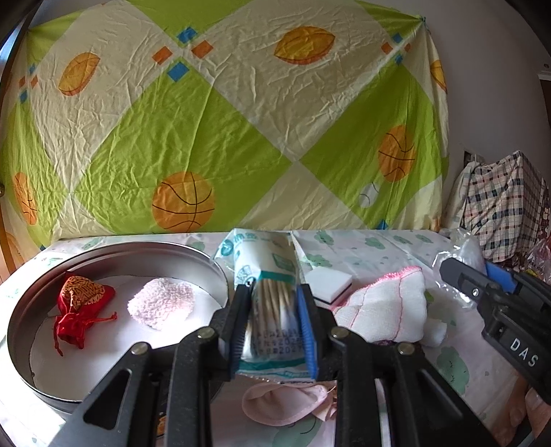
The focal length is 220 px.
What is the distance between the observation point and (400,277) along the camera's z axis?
0.221 m

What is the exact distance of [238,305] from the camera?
94 mm

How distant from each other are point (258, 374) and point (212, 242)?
387 millimetres

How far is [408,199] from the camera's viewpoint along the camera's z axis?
556 mm

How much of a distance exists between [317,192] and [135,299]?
440 mm

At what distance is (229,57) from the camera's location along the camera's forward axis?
35.9cm

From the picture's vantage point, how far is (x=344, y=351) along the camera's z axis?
6.5 cm

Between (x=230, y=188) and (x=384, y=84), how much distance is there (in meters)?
0.474

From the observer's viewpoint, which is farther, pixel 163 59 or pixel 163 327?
pixel 163 59

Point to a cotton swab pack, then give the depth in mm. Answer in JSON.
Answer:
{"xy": [268, 299], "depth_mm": 105}

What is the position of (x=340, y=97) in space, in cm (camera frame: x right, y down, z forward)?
(14.9, -29.1, 43.2)

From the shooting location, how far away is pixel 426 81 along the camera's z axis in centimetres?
44.1

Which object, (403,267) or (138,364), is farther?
(403,267)

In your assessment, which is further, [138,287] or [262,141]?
[262,141]

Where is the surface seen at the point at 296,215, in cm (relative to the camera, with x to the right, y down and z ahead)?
(5.1, -1.8, 53.3)

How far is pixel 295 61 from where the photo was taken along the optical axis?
0.387 m

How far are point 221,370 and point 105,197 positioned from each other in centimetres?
51.6

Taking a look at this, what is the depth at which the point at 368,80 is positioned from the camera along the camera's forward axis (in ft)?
1.393
